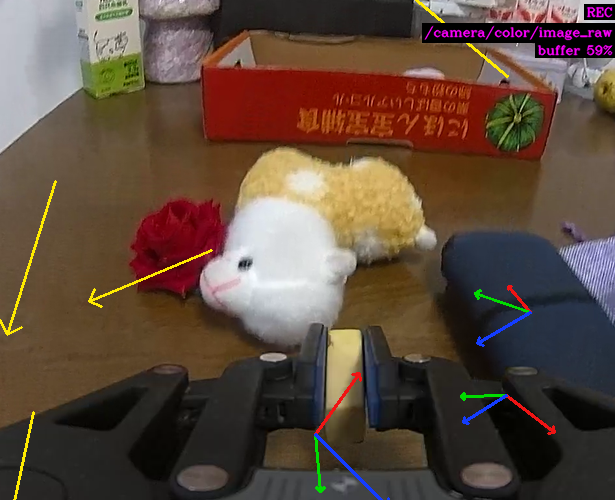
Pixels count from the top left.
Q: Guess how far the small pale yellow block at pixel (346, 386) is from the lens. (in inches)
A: 4.4 in
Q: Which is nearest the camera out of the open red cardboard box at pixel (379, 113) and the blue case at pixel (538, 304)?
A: the blue case
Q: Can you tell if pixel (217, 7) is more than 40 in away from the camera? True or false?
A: false
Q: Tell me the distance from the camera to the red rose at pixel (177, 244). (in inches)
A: 9.3 in
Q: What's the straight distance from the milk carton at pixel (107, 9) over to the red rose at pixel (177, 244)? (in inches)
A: 17.7 in
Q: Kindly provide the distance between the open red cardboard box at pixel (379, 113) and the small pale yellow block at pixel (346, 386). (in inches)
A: 13.2 in
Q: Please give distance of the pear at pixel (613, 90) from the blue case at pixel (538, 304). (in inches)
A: 22.5 in
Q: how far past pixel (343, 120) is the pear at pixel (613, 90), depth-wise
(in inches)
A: 6.3 in
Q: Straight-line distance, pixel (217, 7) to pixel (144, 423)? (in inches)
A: 24.3 in
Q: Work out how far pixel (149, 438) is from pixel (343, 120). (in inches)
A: 14.7 in
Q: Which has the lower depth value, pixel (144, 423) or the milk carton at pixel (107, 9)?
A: pixel (144, 423)
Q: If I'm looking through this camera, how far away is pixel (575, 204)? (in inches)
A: 13.9 in
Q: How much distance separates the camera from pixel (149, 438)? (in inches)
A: 2.9 in
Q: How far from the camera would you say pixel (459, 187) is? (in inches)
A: 14.4 in
